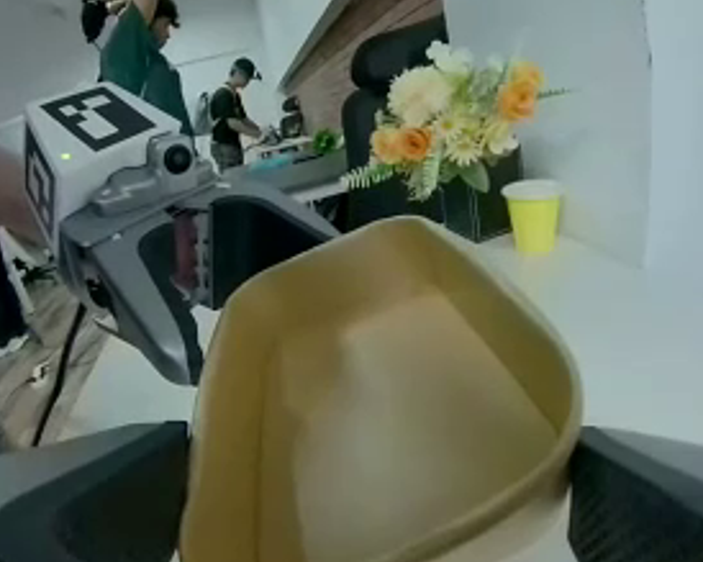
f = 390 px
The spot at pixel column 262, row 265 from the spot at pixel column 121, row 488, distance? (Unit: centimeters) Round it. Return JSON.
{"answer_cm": 19}

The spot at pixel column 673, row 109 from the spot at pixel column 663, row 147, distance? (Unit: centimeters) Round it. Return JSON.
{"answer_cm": 4}

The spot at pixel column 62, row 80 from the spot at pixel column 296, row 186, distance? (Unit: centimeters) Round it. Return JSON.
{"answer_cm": 502}

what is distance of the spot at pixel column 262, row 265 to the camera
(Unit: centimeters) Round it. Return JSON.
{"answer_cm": 25}

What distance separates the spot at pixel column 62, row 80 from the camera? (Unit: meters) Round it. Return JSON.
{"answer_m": 4.04}

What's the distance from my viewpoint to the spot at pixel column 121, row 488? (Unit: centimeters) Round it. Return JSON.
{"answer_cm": 6}

